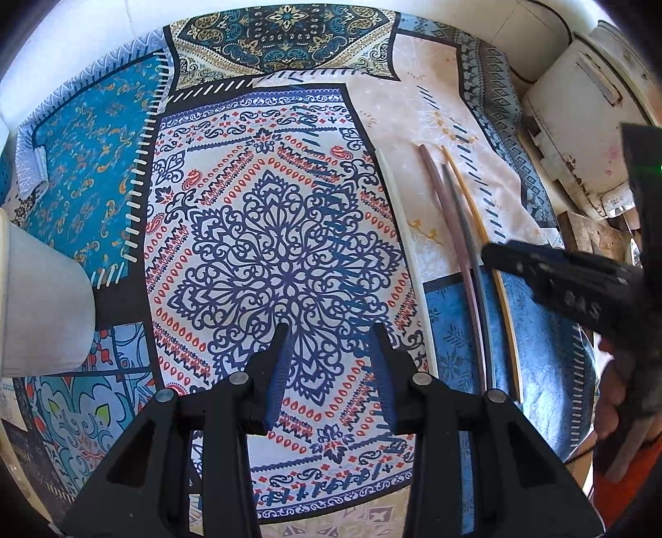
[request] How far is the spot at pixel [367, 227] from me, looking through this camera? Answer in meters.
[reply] 0.161 meters
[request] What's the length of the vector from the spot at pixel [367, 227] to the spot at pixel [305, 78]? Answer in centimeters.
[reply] 15.6 centimeters
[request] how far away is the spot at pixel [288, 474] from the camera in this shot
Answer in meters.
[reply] 0.113 meters
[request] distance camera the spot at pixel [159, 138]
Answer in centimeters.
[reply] 15.1 centimeters
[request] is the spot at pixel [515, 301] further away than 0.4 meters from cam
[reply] no
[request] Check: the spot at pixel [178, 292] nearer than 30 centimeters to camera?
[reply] yes
